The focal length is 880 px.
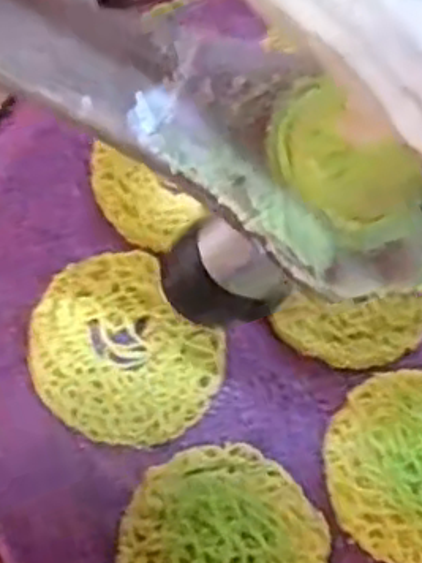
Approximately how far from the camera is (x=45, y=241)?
38.6cm

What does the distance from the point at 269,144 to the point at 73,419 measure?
0.177 meters

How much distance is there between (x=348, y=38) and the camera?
15.6 cm

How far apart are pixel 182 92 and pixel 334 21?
0.067 metres

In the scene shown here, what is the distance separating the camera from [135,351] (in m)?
0.368

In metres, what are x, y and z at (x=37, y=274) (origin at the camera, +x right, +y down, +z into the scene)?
(-0.076, -0.003, 0.384)

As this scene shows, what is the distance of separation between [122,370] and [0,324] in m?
0.057

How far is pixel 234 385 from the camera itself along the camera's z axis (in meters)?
0.371

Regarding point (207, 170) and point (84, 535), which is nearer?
point (207, 170)

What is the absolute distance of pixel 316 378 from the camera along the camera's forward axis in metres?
0.374

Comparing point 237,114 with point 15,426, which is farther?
point 15,426

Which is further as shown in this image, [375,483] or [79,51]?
[375,483]

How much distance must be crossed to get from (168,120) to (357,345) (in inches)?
7.45

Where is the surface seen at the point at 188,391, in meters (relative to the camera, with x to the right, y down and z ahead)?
(-0.009, 0.045, 0.365)

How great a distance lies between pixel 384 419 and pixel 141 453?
9.9 centimetres

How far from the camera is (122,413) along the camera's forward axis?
0.356 m

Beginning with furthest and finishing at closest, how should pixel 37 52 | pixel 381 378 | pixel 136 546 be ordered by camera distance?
1. pixel 381 378
2. pixel 136 546
3. pixel 37 52

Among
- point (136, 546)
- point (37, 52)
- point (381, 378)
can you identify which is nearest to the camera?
point (37, 52)

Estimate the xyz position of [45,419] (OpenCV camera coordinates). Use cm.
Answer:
(-6.8, 5.6, 36.0)

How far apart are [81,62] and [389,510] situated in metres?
0.219

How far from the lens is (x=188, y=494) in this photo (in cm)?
33.9

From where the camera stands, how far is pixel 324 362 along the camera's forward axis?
37.4 cm

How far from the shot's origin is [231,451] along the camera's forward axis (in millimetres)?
358
